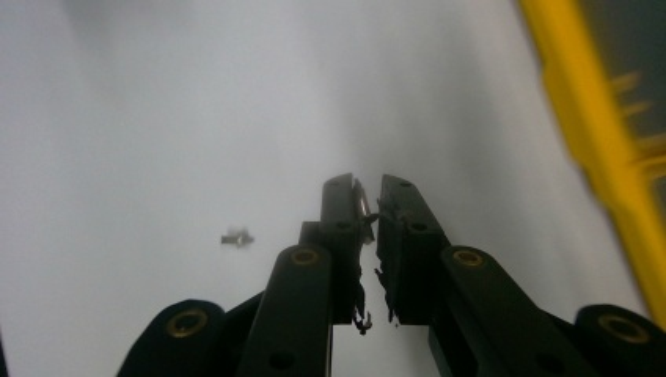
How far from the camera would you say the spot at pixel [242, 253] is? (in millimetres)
That's 196 millimetres.

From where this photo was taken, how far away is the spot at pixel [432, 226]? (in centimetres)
Somewhere near 7.8 centimetres.

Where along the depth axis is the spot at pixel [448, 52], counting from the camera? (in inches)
Estimated at 8.1 inches.

